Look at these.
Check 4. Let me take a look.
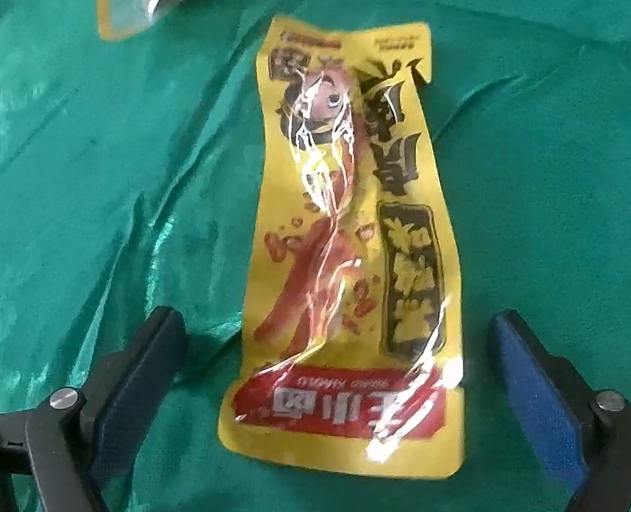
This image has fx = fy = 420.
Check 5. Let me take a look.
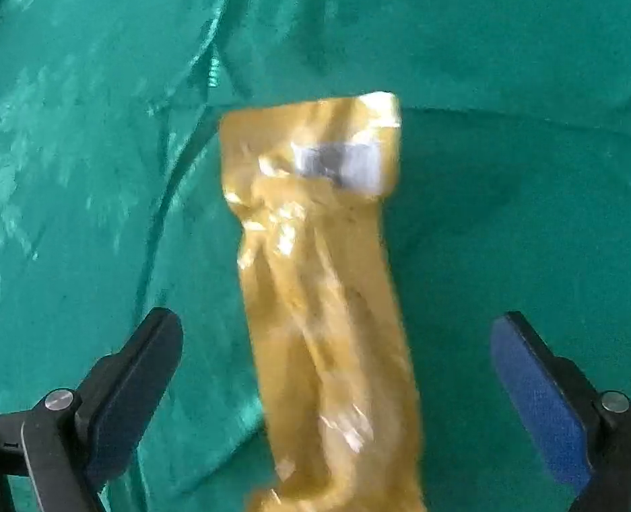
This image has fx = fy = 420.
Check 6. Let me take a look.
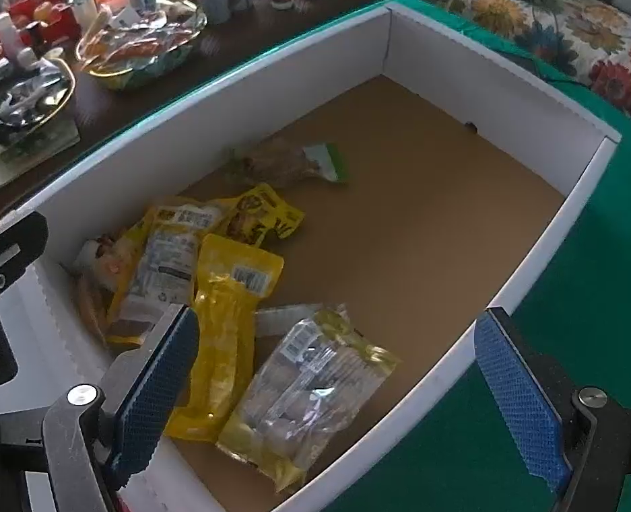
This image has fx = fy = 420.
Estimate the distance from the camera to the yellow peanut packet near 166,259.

Estimated at 32.9 centimeters.

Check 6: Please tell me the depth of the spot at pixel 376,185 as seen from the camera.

Looks like 40.9 centimeters.

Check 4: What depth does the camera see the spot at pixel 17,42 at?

Around 17.6 centimeters.

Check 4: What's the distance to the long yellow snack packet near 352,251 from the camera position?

Roughly 11.2 centimeters from the viewpoint.

